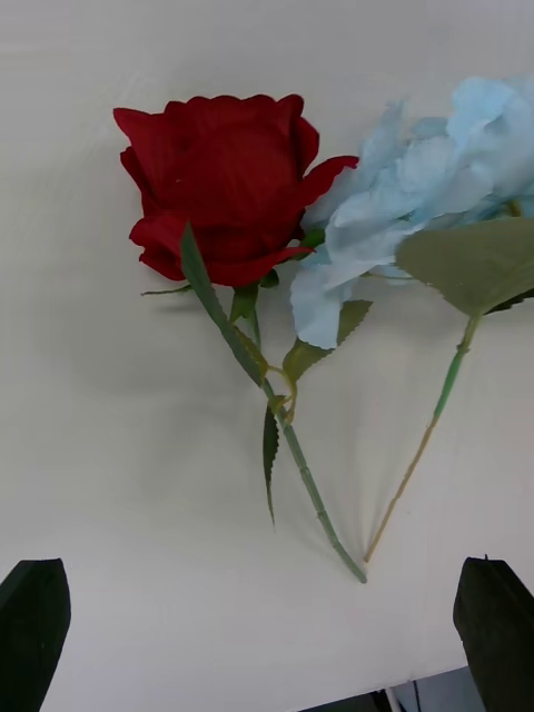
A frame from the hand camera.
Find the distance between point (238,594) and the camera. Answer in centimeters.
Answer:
28.5
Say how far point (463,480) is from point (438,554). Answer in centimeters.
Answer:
6.4
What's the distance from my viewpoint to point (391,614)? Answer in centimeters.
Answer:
32.9
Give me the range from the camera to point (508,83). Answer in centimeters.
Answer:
18.7
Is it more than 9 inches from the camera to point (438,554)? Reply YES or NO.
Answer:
YES
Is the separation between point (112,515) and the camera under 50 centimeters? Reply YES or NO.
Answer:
YES
